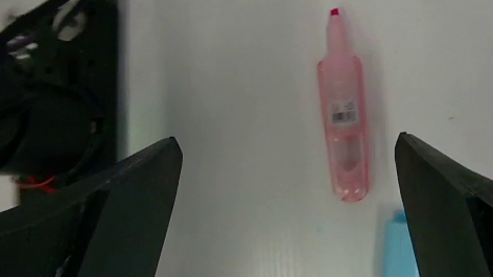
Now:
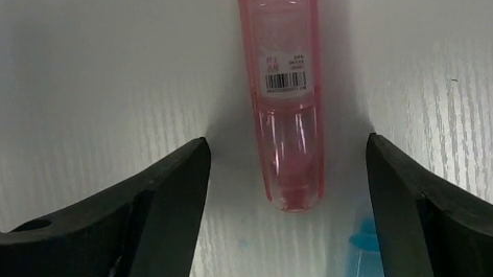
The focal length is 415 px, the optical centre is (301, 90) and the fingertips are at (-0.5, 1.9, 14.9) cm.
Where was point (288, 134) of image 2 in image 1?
[345, 149]
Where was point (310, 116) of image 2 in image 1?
[358, 138]
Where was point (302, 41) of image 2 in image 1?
[353, 94]
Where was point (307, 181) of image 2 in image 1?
[358, 180]
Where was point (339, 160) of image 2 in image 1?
[379, 170]
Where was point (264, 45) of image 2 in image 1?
[331, 97]
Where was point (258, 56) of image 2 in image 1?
[328, 104]
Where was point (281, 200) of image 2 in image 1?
[341, 193]
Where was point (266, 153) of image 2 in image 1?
[333, 162]
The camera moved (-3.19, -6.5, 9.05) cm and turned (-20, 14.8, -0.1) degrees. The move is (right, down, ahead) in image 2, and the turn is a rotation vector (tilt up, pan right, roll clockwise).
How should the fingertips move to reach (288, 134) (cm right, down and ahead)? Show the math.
Same point in image 1: (345, 149)
Lens distortion: small
With the camera's turn undone = (345, 149) rotated by (20, -14.8, 0.1) degrees = (236, 2)
Parallax in y = 2 − 134 = -132 px
Pixels from centre = 2 − 90 = -88 px
Depth = (focal length × move down − pixels from centre × move ahead) ÷ parallax = (415 × (-6.5) − (-88) × 9.05) ÷ (-132) = (-2697.5 − (-796.4)) ÷ (-132) = -1901.1 ÷ (-132) = 14.4 cm
Right of the camera = (x − centre x) × depth ÷ focal length = (288 − 301) × 14.4 ÷ 415 = -0.5 cm
Down from the camera = (y − centre y) × depth ÷ focal length = (134 − 90) × 14.4 ÷ 415 = 1.5 cm
From the fingertips = (right, down, depth) − fingertips = (-0.5, 1.5, 14.4) − (-0.5, 1.9, 14.9) = (0.0, -0.4, -0.5) cm
Between the fingers? yes
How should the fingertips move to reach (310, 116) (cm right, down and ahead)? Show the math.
Same point in image 1: (358, 138)
Lens distortion: small
With the camera's turn undone = (358, 138) rotated by (20, -14.8, 0.1) degrees = (249, -10)
Parallax in y = -10 − 116 = -126 px
Pixels from centre = -10 − 90 = -100 px
Depth = (focal length × move down − pixels from centre × move ahead) ÷ parallax = (415 × (-6.5) − (-100) × 9.05) ÷ (-126) = (-2697.5 − (-905)) ÷ (-126) = -1792.5 ÷ (-126) = 14.2 cm
Right of the camera = (x − centre x) × depth ÷ focal length = (310 − 301) × 14.2 ÷ 415 = 0.3 cm
Down from the camera = (y − centre y) × depth ÷ focal length = (116 − 90) × 14.2 ÷ 415 = 0.9 cm
From the fingertips = (right, down, depth) − fingertips = (0.3, 0.9, 14.2) − (-0.5, 1.9, 14.9) = (0.8, -1.0, -0.7) cm
Between the fingers? maybe
